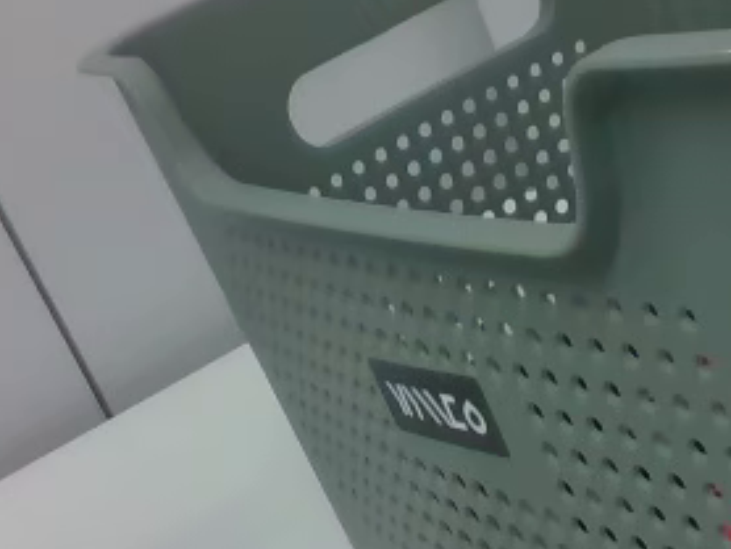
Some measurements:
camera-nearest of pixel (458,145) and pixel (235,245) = pixel (235,245)
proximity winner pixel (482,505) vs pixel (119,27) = pixel (482,505)
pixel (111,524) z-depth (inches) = 26.5
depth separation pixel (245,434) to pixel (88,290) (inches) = 4.6
